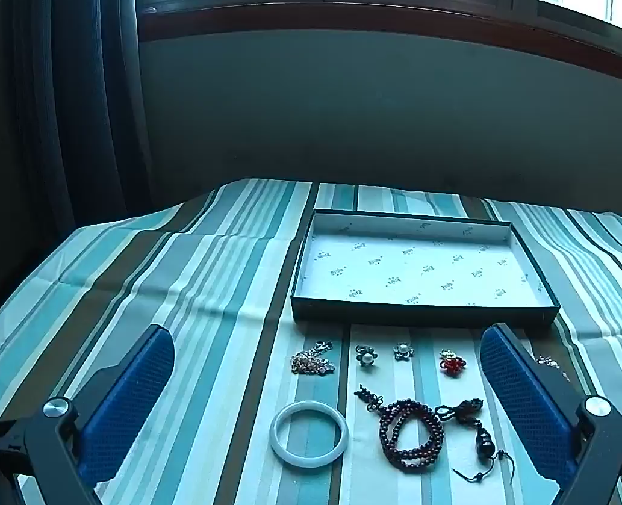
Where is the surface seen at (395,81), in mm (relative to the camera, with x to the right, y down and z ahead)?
(208, -424, 835)

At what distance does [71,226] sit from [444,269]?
34.01 inches

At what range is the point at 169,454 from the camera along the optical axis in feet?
0.910

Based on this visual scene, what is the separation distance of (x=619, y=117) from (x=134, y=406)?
1251mm

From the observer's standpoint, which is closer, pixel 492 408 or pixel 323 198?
pixel 492 408

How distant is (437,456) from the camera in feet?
0.914

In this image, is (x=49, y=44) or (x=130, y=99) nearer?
(x=49, y=44)

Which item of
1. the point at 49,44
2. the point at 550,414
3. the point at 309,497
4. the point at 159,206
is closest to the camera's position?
the point at 550,414

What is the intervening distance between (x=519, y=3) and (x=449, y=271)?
2.859 ft

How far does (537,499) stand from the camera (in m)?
0.223

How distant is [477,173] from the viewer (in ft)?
3.075

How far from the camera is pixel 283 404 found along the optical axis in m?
0.333

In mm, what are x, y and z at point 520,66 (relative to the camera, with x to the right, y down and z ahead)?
(539, -473, 754)

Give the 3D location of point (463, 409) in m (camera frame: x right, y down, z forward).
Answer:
(0.142, 0.151, 0.308)

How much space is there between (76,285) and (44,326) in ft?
0.284

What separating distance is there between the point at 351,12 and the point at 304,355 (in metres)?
0.778

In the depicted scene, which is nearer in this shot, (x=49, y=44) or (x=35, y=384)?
(x=35, y=384)

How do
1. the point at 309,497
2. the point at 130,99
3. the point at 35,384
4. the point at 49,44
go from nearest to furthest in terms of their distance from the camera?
the point at 309,497 < the point at 35,384 < the point at 49,44 < the point at 130,99

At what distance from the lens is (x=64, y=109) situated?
696 millimetres

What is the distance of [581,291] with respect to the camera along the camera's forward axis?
0.449m

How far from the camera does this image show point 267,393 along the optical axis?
1.122 ft

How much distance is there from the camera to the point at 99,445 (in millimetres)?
68

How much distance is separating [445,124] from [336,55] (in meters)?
0.334
